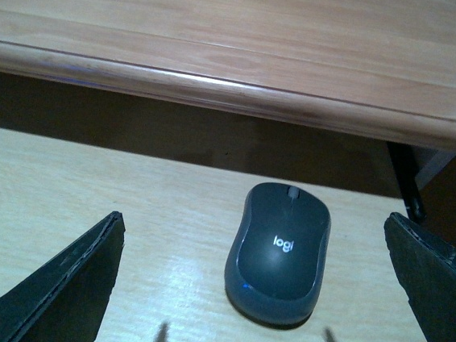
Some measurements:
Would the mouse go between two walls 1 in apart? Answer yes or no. No
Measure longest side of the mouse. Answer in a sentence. The longest visible dimension of the mouse is 3.3 in.
